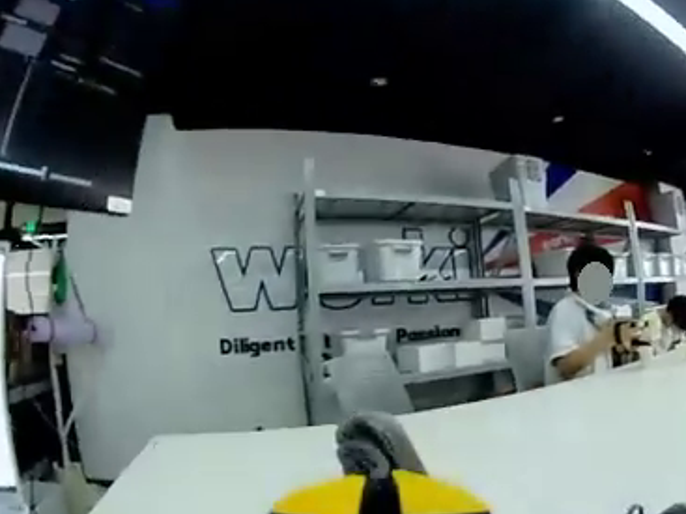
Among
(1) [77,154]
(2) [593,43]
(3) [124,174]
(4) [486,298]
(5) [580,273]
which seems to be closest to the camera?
(1) [77,154]

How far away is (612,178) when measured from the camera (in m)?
3.784

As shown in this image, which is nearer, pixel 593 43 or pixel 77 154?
pixel 77 154

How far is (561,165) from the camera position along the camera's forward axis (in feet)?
11.674

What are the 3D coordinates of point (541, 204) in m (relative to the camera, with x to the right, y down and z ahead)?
(1.497, -0.430, 2.738)

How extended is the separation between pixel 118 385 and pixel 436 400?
87.87 inches

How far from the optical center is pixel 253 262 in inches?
103.08

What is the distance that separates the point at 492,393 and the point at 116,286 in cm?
284.7

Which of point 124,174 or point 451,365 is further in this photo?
point 451,365

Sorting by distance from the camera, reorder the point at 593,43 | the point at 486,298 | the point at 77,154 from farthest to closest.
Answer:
the point at 486,298 → the point at 593,43 → the point at 77,154

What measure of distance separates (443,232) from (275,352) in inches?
62.06

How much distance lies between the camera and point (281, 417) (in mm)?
2497

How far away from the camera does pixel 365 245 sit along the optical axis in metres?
2.399

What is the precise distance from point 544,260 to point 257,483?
293.4cm

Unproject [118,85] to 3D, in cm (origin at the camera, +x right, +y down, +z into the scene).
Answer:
(-25.0, -19.1, 35.2)

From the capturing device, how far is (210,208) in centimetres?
258.1

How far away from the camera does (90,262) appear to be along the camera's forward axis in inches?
85.82

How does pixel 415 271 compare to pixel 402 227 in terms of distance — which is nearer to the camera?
pixel 415 271

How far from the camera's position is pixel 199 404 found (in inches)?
92.31

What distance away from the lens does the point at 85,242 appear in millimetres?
2183

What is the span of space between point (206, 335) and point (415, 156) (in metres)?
2.075

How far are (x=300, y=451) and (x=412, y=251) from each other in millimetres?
1590

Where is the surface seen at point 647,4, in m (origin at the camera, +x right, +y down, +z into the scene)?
(1.578, -1.482, 1.345)
